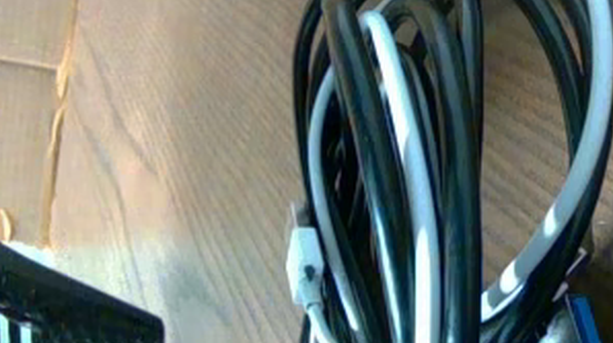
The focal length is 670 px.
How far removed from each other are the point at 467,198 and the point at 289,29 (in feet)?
0.535

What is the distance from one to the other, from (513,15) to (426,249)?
0.230 ft

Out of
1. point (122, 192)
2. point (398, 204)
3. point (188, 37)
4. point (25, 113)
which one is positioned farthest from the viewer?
point (25, 113)

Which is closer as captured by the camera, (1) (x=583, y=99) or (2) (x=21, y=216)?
(1) (x=583, y=99)

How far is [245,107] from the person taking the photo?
0.880 ft

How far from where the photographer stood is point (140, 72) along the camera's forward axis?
0.439 m

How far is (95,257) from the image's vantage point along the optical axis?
20.68 inches

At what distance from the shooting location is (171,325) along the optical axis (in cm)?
33.3

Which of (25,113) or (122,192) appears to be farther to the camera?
(25,113)

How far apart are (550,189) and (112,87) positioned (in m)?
0.452

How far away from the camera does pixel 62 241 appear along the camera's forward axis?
2.255 feet

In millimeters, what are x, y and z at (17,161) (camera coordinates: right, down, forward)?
(-302, -7, 782)

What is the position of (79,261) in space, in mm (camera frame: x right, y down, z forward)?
(-185, 78, 591)

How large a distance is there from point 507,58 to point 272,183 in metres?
0.119

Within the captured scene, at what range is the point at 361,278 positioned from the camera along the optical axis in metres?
0.116

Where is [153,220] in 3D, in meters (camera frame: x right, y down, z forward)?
(-0.081, 0.028, 0.383)

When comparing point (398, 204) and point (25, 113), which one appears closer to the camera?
point (398, 204)

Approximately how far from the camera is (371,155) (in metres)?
0.089

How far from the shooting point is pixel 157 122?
391 millimetres

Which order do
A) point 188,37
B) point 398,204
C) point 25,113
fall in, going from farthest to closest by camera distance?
point 25,113, point 188,37, point 398,204

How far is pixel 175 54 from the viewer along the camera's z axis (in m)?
0.371

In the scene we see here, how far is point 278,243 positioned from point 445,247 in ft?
0.477
